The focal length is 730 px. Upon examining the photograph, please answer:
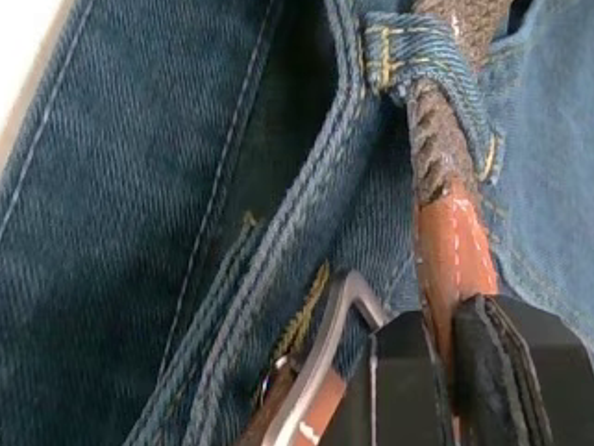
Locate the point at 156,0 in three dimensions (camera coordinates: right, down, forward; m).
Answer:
(-0.029, -0.046, 0.161)

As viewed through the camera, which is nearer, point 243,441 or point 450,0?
point 243,441

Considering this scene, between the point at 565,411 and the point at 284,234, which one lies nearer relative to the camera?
the point at 565,411

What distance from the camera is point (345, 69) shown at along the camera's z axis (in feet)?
0.43

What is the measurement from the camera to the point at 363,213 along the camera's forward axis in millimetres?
142

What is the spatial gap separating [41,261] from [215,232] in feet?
0.11

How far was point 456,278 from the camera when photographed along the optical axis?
92mm

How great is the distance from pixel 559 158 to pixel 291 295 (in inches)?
5.47

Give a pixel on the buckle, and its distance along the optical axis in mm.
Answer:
(313, 380), 117 mm

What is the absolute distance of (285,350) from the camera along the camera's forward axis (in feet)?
0.41

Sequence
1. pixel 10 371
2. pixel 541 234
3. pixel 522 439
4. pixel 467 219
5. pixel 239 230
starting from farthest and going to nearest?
pixel 541 234
pixel 239 230
pixel 10 371
pixel 467 219
pixel 522 439

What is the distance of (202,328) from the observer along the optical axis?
0.13m

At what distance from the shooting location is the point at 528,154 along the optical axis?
220 millimetres

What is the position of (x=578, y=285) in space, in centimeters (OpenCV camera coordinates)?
(8.9, 2.0, 22.2)

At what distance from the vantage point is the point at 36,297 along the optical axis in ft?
0.43

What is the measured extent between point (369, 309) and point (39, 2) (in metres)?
0.09

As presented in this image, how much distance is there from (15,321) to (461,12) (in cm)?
9.9

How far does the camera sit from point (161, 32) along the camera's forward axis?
159 mm

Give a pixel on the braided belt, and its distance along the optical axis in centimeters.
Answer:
(448, 234), 9.8 centimeters
